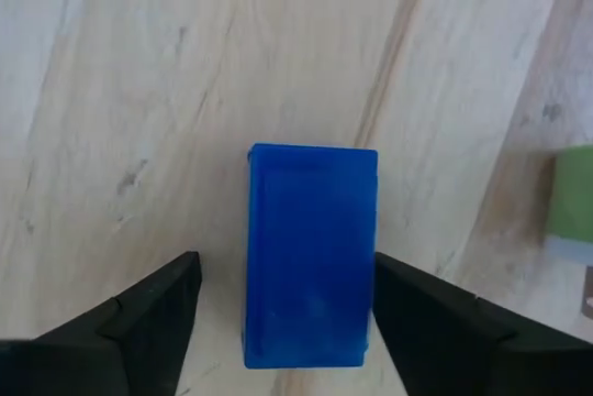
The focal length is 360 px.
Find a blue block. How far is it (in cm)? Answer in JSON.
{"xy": [311, 255], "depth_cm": 9.1}
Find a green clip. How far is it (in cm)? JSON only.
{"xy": [577, 204], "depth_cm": 10.4}
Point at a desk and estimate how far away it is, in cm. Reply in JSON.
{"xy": [36, 143], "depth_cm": 10.2}
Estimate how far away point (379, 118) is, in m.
0.109
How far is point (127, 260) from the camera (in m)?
0.107
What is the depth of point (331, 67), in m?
0.106
